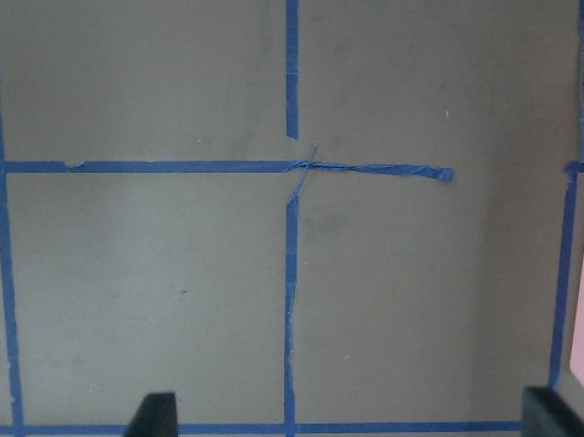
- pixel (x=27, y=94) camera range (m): 0.46
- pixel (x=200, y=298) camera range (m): 0.49
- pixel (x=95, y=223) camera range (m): 0.48
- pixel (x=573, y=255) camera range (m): 0.48
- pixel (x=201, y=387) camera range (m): 0.50
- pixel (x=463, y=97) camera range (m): 0.46
